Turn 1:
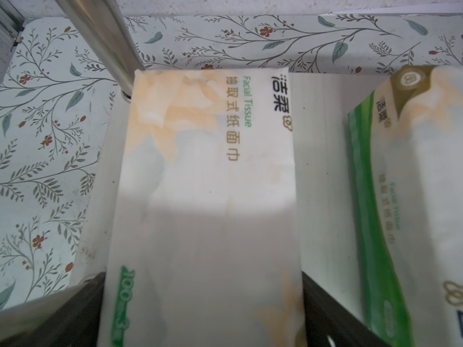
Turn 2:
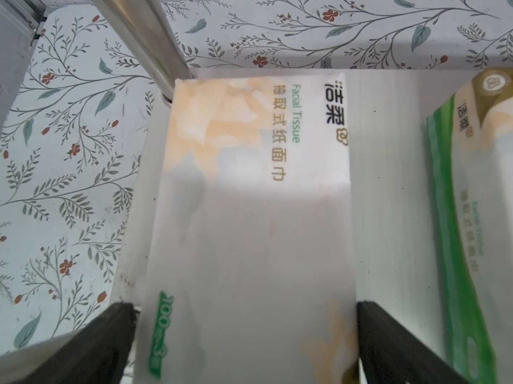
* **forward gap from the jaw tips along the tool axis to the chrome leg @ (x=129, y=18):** 84 mm
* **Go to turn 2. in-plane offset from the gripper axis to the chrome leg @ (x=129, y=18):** 61 mm left, 99 mm up
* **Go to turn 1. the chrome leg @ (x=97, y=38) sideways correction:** 66 mm left
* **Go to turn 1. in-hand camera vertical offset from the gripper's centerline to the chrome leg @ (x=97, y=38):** 102 mm up
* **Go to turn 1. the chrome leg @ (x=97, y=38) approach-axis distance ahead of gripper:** 79 mm
